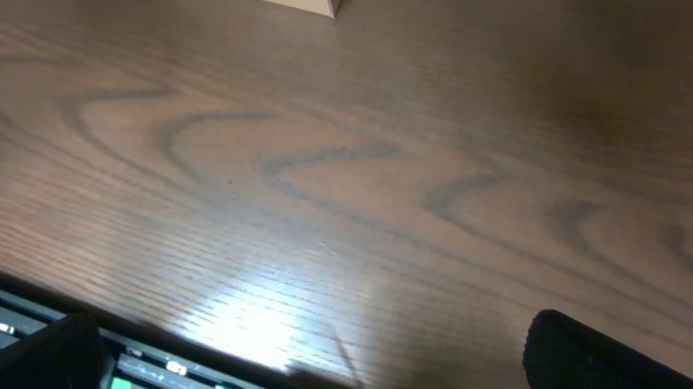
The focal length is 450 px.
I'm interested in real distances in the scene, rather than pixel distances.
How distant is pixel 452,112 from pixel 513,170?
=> 6.5 cm
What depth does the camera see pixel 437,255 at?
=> 36.1 cm
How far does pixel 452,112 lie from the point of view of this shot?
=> 36.2 cm
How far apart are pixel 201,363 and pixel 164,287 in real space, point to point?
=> 7.1 cm
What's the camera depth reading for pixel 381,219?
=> 36.4 cm
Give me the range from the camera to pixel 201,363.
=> 35.5 cm
